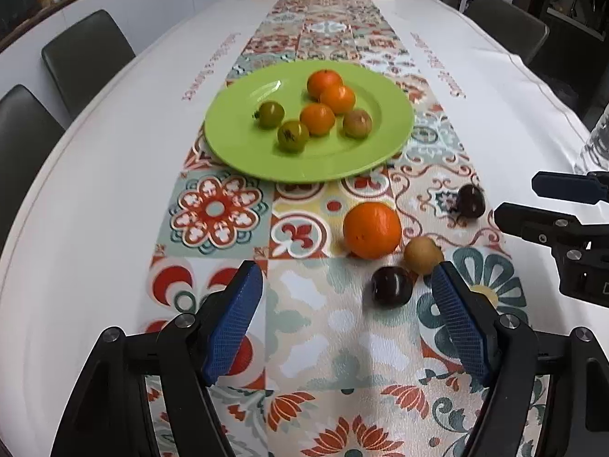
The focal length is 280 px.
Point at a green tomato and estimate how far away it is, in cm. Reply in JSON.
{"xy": [293, 132], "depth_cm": 24.0}
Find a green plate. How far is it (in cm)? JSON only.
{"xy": [249, 147], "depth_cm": 25.1}
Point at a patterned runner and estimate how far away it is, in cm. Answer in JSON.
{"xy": [333, 386], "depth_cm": 14.0}
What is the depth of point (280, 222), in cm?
21.4
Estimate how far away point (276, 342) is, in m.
0.156
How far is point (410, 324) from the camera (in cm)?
16.8
